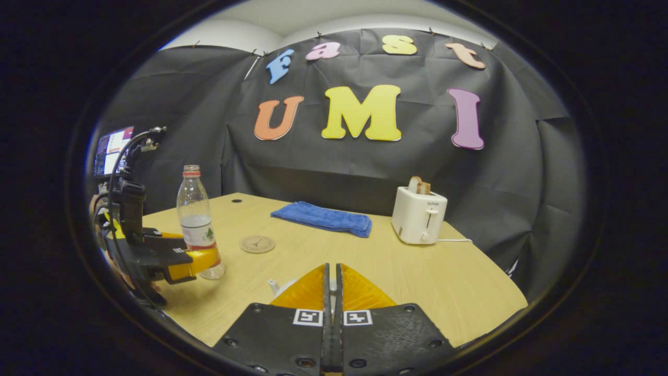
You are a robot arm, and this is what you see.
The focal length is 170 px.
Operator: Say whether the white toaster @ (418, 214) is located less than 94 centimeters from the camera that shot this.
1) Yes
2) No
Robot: 1
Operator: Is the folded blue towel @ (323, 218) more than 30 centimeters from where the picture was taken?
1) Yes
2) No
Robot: 1
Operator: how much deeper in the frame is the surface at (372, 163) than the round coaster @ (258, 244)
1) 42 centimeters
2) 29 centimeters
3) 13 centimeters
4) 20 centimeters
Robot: 2
